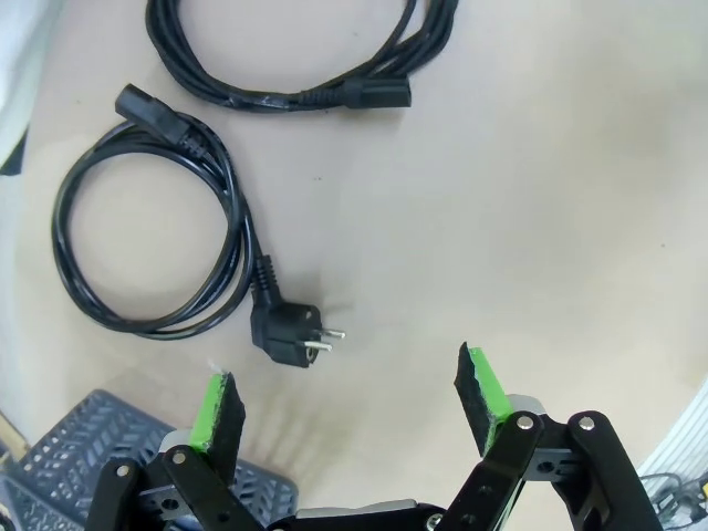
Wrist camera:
depth to the point at (x=168, y=481) (inches)	3.3
the round plug seen at (x=288, y=330) z-depth (inches)	8.7
measured depth of the table seen at (x=531, y=221) (inches)	8.7
